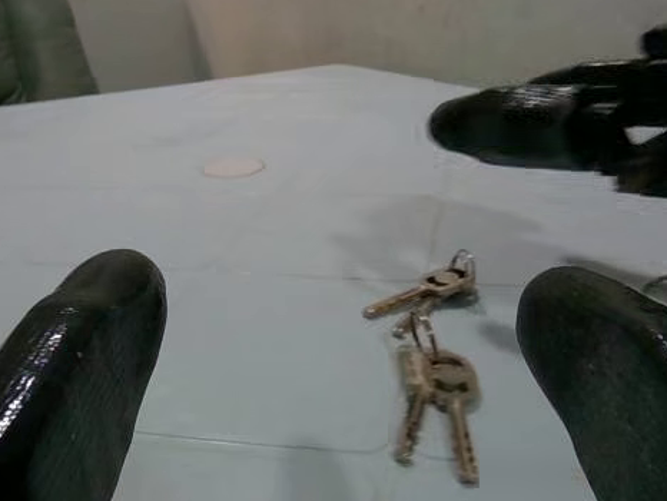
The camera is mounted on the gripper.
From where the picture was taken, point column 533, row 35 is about 35.2 in away.
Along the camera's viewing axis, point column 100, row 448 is 2.9 in out.
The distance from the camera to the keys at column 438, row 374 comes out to 8.4 in.
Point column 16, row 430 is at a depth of 2.3 in.
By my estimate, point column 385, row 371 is 8.5 in from the camera.
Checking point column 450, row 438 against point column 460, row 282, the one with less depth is point column 450, row 438.
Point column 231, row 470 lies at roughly 7.0 in from the camera.
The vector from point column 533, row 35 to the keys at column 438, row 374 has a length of 32.3 in.
